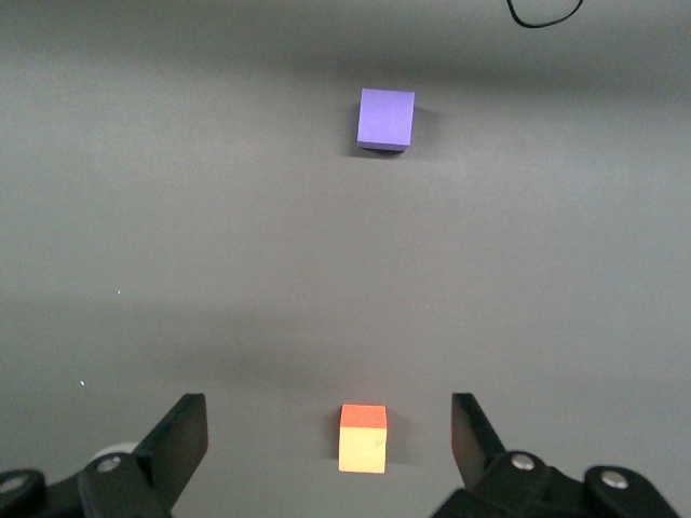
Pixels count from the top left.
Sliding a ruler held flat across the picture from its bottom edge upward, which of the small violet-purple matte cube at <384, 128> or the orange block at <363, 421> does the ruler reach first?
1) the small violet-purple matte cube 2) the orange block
2
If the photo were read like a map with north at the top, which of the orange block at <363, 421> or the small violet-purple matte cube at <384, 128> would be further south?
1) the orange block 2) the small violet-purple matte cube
1
